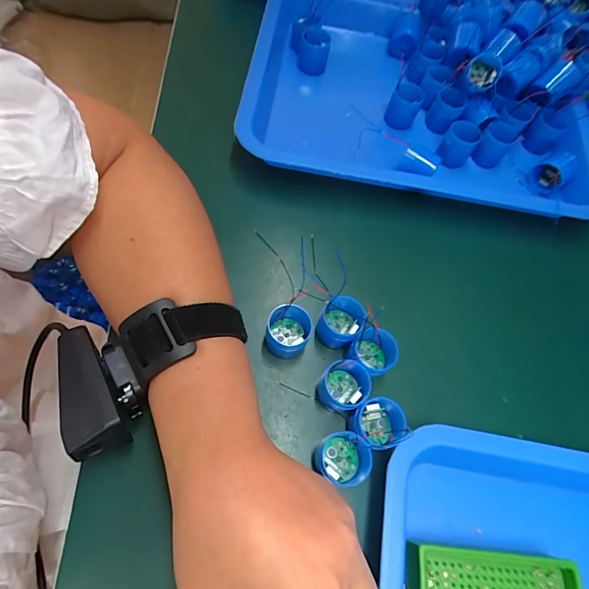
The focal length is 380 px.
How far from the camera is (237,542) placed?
0.158 m

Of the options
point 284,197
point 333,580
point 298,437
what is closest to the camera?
point 333,580

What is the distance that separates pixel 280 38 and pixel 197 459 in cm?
41.6

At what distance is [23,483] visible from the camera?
20.9 cm

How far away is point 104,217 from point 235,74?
0.554m

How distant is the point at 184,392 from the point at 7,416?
10.8 cm

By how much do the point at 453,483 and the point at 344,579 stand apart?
0.384ft

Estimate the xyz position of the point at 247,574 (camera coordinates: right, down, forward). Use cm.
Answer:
(-1.9, 11.6, 15.5)

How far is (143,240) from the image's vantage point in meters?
0.214

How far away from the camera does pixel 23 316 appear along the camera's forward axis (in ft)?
0.875

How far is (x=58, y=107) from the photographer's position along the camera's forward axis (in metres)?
0.178

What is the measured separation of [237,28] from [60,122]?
1.322 feet

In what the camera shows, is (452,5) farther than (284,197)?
Yes

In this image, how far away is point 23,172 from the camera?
0.173 meters

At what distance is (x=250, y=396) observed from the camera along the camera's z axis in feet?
0.669

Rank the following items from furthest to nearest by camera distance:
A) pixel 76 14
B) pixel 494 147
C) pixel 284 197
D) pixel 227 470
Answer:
pixel 76 14 → pixel 494 147 → pixel 284 197 → pixel 227 470

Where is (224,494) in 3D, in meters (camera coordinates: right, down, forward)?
(-0.031, 0.089, 0.168)

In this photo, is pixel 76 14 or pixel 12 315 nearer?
pixel 12 315

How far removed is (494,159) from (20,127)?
384 mm

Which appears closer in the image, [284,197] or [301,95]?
[284,197]

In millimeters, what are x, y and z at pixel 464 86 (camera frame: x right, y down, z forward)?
(163, -200, 367)

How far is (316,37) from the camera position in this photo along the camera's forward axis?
392mm

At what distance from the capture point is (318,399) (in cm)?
25.8
